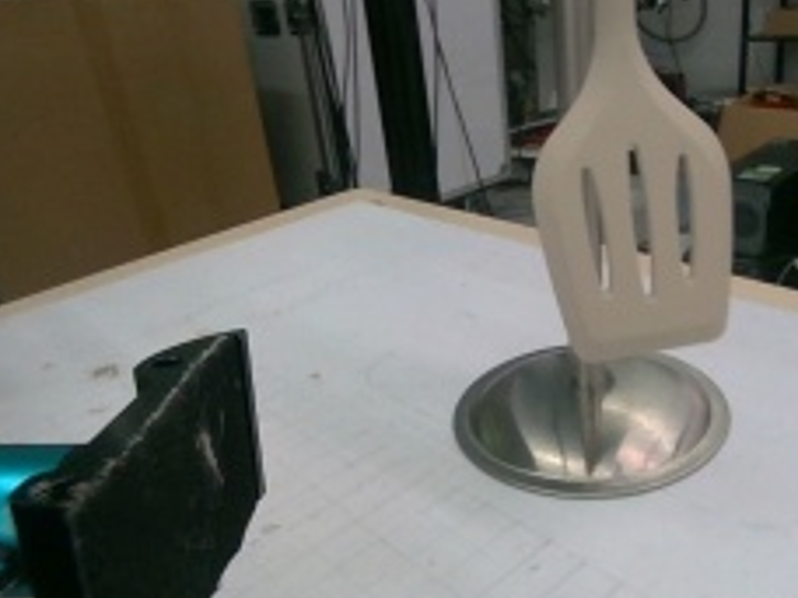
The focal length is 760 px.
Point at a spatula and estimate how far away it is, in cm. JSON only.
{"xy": [642, 302], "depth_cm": 29.5}
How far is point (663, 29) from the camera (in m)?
3.53
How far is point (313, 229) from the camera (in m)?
0.76
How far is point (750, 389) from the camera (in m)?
0.42
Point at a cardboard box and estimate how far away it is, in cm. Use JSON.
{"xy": [89, 99], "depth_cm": 179.2}
